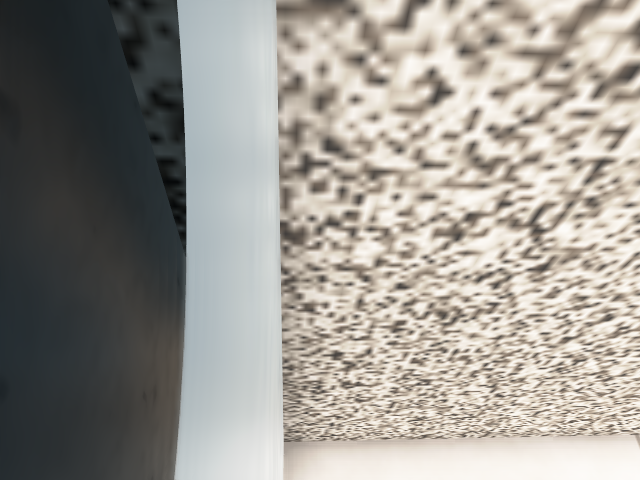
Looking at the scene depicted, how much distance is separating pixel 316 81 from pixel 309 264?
0.121 metres

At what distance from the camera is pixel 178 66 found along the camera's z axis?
16.8cm

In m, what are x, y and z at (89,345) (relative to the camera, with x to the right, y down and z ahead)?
(-0.121, 0.056, 0.262)

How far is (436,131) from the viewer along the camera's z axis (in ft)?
0.642

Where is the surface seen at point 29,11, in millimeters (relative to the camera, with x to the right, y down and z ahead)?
(-116, -92, 200)

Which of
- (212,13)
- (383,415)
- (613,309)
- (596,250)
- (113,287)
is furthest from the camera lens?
(383,415)

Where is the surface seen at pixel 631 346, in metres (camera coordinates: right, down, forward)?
(0.243, 0.083, 0.388)

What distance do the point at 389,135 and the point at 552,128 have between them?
0.064 m

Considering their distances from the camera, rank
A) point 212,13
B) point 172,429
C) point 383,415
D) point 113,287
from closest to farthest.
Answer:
point 212,13, point 113,287, point 172,429, point 383,415

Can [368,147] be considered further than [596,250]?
No

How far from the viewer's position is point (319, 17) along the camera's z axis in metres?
0.155

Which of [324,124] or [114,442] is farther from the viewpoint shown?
[114,442]

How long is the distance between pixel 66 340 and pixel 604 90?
0.251m

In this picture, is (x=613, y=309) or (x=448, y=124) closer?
(x=448, y=124)

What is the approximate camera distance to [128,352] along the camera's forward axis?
12.85 inches

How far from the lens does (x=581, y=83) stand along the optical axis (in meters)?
0.179

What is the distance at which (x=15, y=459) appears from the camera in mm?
191

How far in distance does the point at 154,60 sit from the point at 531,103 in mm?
136

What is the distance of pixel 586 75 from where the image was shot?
0.577ft

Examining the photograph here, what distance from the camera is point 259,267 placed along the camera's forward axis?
0.227 feet

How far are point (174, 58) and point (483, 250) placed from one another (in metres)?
0.183

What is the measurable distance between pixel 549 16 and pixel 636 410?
535 mm

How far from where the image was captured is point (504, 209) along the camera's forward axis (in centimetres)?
23.8
